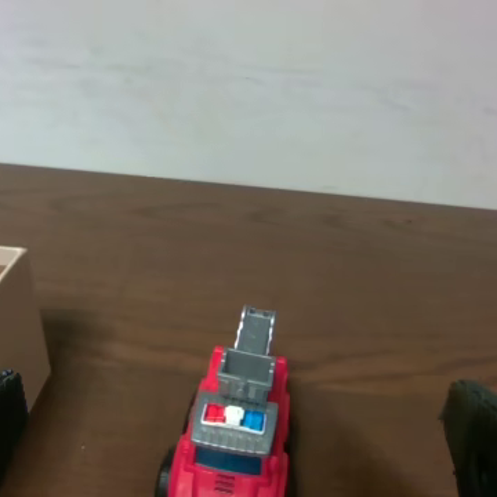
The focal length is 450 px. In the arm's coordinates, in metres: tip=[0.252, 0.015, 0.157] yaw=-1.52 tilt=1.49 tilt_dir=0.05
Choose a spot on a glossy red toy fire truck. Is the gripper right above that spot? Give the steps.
Glossy red toy fire truck: pixel (227, 460)
Going straight down, the gripper lands: below the picture
Gap right in the picture ≈ 0.001 m
Gap up in the picture ≈ 0.069 m
Picture right, in the arm's axes = (cos(yaw), sin(yaw)) = (cos(-1.52), sin(-1.52)) = (0.051, -0.999)
Picture up, in the arm's axes = (-sin(yaw), cos(yaw)) = (0.999, 0.051)
Move = gap right × picture right + gap up × picture up = 0.001 × (0.051, -0.999) + 0.069 × (0.999, 0.051) = (0.069, 0.003) m
Target = tip + move = (0.252, 0.015) + (0.069, 0.003) = (0.321, 0.018) m
Length of the move = √(0.069² + 0.003²) = 0.069 m
Lined up (within 0.02 m)? 0.069 ≥ 0.02, so no
